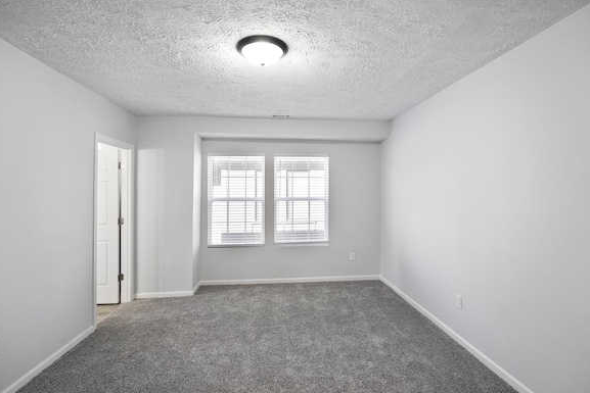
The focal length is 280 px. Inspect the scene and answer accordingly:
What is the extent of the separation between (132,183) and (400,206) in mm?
3634

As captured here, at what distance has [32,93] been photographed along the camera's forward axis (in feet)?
7.19

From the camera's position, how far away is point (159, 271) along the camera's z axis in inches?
152

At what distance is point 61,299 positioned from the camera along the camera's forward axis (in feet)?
8.22

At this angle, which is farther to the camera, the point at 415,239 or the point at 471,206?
the point at 415,239

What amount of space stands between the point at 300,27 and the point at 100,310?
388 centimetres

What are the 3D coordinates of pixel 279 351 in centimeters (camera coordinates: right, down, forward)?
(-13, 140, 252)

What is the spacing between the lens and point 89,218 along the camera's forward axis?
2853mm

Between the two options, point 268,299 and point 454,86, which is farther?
point 268,299

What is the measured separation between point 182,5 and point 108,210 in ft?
9.81

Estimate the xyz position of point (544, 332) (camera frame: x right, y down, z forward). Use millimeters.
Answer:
(1632, 888, 1748)

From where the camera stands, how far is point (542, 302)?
1761 mm

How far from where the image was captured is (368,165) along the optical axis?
450 cm

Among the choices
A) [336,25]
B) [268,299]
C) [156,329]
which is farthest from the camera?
[268,299]

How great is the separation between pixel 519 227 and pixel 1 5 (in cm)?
350

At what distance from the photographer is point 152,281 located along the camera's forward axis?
3859 millimetres

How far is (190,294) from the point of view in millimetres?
3885

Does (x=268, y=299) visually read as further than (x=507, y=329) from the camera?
Yes

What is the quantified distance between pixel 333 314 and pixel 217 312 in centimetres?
139

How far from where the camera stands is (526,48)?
6.04ft

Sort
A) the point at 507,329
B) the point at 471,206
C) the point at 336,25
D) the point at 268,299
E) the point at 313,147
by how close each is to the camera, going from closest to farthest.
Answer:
the point at 336,25, the point at 507,329, the point at 471,206, the point at 268,299, the point at 313,147

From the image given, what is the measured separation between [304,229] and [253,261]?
0.95 m

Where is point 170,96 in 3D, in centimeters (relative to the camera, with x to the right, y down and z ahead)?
(-136, -110, 308)
